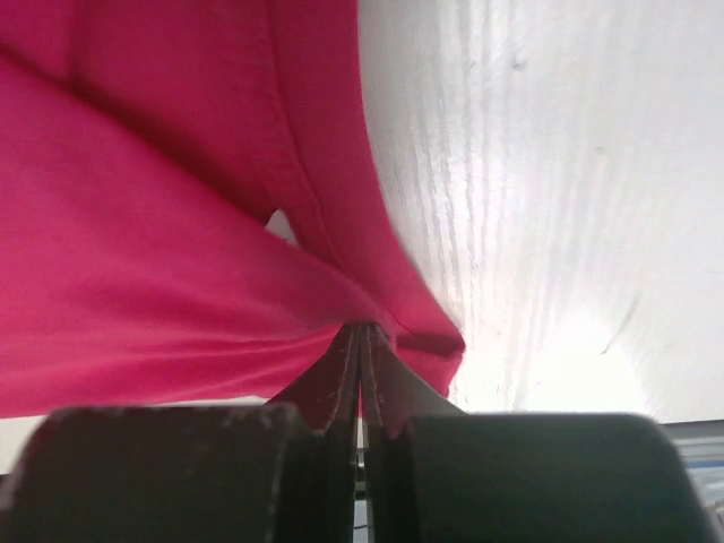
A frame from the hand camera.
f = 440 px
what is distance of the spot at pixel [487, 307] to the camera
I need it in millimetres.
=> 166 millimetres
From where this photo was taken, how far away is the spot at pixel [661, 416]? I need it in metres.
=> 0.261 metres
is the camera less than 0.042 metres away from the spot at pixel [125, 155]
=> no
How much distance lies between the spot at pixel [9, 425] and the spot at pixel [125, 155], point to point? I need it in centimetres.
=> 24.1 centimetres
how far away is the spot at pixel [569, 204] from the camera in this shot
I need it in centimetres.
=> 12.6 centimetres
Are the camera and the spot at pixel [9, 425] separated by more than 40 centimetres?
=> no
